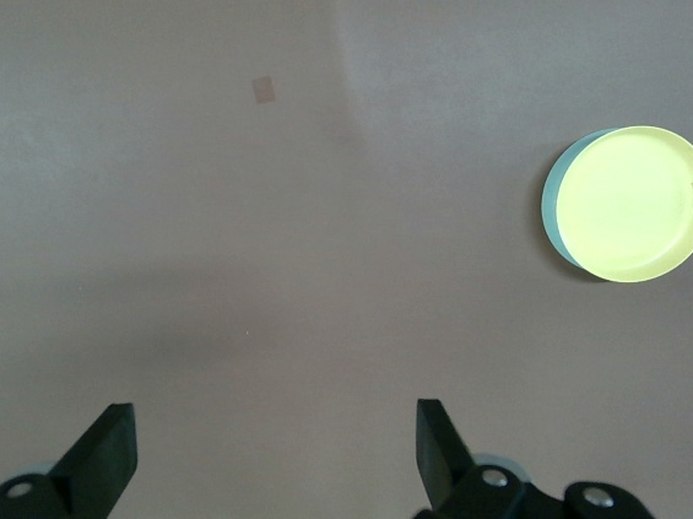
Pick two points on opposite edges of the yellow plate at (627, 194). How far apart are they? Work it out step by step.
Actual size: about 18.5 cm
Edge pixels: (626, 128), (626, 281)
Size in the image = 281 - 128 = 153 px
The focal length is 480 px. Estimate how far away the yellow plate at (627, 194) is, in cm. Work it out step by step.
Distance = focal length * actual size / size in the image = 480 * 18.5 / 153 = 58.0 cm
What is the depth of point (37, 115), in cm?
57.9
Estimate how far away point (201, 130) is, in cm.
58.0
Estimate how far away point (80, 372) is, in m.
0.625
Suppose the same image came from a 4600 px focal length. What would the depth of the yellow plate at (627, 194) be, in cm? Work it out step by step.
Distance = focal length * actual size / size in the image = 4600 * 18.5 / 153 = 556.2 cm
